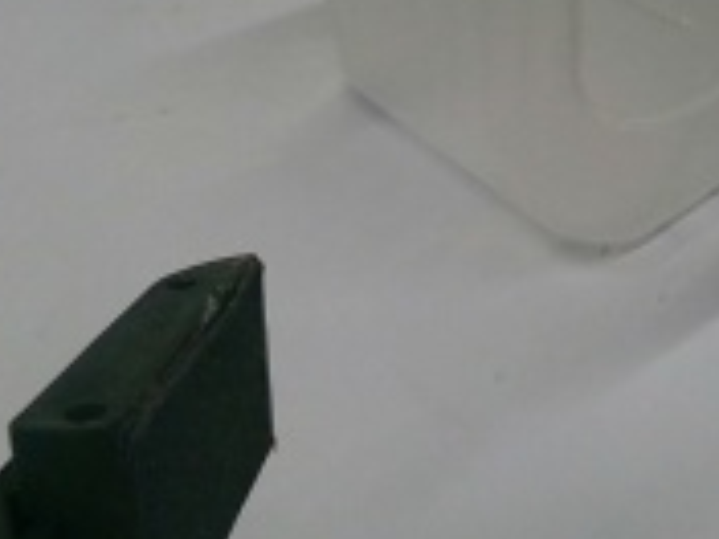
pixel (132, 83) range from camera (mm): 319
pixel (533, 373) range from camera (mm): 215
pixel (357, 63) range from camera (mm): 284
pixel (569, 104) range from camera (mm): 203
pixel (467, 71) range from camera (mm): 234
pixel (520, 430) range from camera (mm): 204
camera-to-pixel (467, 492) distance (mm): 194
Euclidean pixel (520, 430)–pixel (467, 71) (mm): 96
